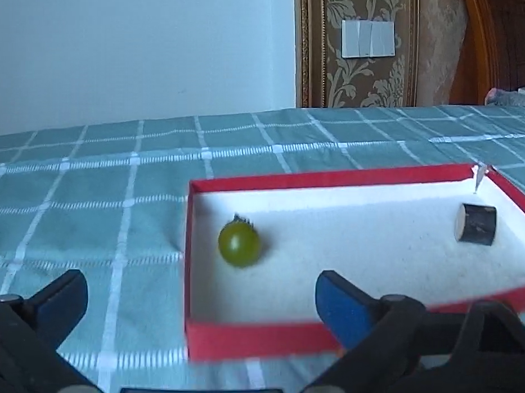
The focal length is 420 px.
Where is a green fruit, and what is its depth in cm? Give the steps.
Position in the image: (237, 240)
Edges: (223, 227), (256, 260)
Size in pixels = sqrt((256 - 223)^2 + (260 - 227)^2) = 47 px
True size: about 3.4 cm
Depth = focal length * true size / size in pixels = 420 * 3.4 / 47 = 30.4 cm
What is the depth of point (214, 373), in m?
0.22
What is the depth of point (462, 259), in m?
0.29
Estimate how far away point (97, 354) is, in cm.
23.8
